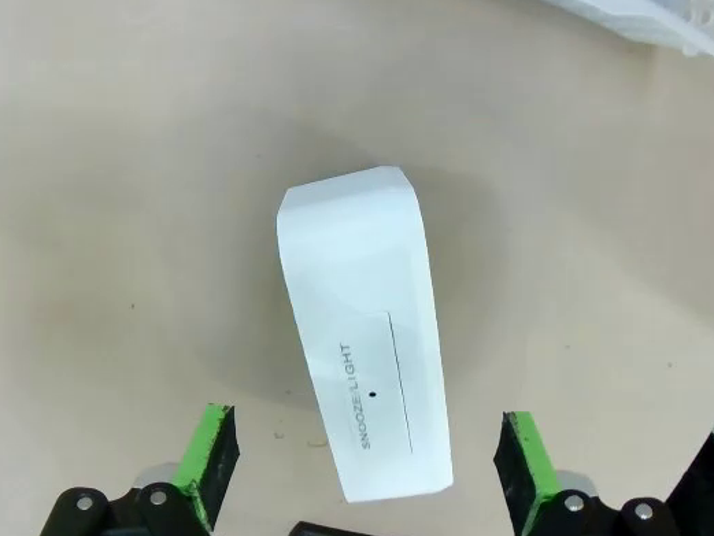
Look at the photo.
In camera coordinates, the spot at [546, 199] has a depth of 21.7 centimetres.
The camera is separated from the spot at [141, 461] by 27.4 centimetres.
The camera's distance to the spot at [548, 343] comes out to 24.4 centimetres.
